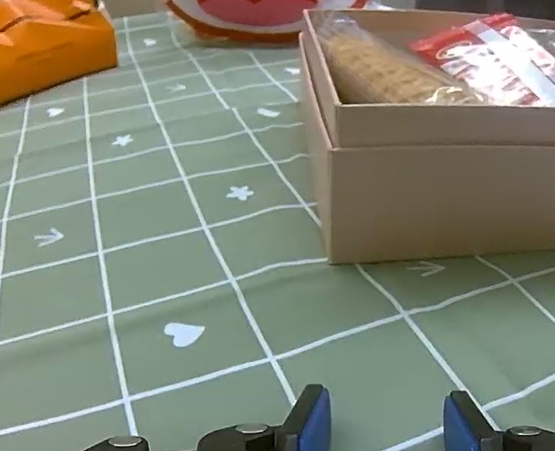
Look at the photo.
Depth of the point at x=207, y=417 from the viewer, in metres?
0.162
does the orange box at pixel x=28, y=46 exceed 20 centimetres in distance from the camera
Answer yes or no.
Yes.
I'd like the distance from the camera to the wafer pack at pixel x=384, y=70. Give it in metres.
0.266
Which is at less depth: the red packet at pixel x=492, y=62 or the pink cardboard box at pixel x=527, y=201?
pink cardboard box
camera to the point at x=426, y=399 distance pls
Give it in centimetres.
16.2
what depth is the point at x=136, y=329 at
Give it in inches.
7.8
